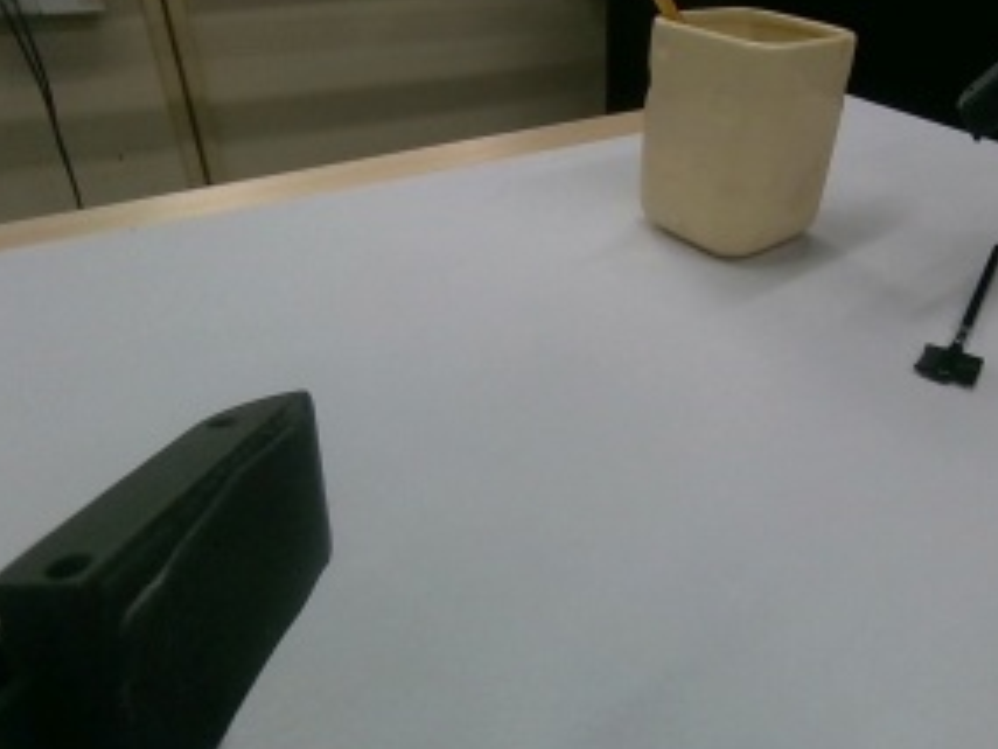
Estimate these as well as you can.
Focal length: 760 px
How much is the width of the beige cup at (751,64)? around 9.9 cm
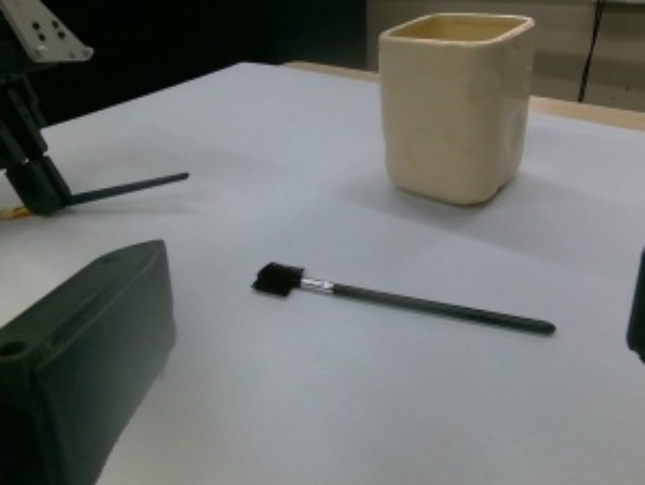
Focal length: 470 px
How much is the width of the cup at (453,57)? around 9.6 cm
